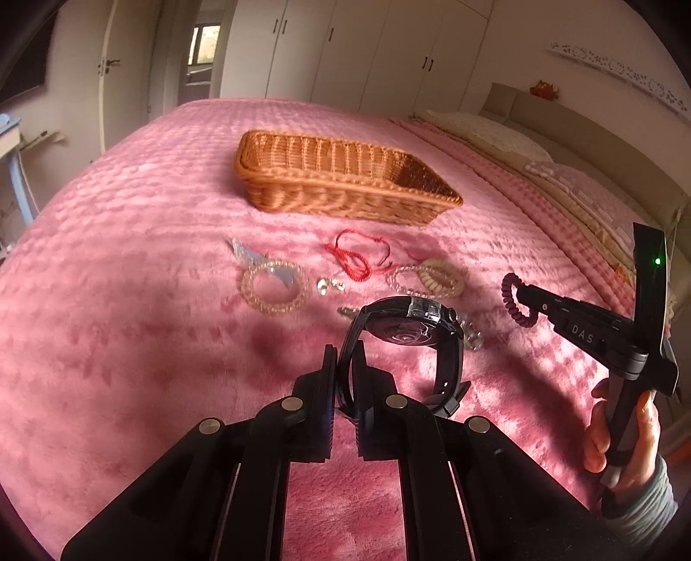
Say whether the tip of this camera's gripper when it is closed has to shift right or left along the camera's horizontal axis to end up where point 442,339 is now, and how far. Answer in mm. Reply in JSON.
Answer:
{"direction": "right", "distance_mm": 49}

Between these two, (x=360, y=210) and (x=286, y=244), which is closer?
(x=286, y=244)

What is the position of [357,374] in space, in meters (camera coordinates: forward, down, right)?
(0.094, 0.033, 0.004)

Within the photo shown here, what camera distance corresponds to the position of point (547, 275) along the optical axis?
0.38m

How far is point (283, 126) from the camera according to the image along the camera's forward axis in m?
0.62

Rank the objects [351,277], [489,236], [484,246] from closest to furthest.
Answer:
[351,277]
[484,246]
[489,236]

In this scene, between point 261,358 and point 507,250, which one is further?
point 507,250

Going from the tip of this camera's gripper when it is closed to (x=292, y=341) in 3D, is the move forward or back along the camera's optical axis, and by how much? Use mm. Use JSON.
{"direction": "forward", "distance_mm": 47}

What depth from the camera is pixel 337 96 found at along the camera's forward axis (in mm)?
1715

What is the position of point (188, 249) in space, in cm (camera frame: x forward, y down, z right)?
(21.4, -3.4, -14.5)

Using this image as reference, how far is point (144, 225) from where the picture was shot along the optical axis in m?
0.22

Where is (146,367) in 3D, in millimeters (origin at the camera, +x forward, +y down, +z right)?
(130, 53, -127)

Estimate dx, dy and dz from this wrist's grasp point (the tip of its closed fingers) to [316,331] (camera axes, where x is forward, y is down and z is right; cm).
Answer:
(5.9, -0.2, -2.1)

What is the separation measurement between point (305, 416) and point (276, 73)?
2.17 m

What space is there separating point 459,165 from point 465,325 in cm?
80.8

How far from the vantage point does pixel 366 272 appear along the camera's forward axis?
25.2cm

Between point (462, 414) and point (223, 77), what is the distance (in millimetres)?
2215

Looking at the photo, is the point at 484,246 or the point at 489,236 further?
the point at 489,236

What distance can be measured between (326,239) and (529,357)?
0.821 feet

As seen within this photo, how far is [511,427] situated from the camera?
0.16 meters

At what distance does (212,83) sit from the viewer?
5.452 ft

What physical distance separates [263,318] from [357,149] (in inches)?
13.40

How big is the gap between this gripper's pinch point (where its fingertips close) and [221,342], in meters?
0.09

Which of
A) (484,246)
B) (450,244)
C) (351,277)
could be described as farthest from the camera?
(484,246)

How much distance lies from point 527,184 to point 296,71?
1.75 m

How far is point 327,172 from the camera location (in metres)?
0.41

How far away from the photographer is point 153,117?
2338mm
